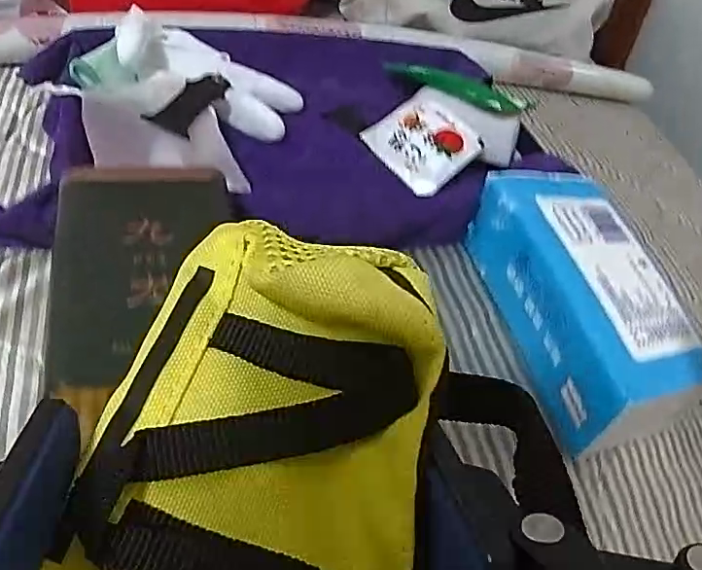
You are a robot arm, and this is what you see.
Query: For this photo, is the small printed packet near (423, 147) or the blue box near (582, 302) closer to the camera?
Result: the blue box
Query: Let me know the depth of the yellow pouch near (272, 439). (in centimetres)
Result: ~10.4 centimetres
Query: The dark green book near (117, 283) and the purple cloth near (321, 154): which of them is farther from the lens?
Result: the purple cloth
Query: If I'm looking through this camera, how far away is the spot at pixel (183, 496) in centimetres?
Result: ~9.5 centimetres
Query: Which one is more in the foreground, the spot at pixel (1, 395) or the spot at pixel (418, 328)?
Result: the spot at pixel (418, 328)
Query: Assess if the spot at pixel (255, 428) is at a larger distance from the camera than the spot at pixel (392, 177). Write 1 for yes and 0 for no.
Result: 0
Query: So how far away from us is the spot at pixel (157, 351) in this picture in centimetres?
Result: ~11.2 centimetres
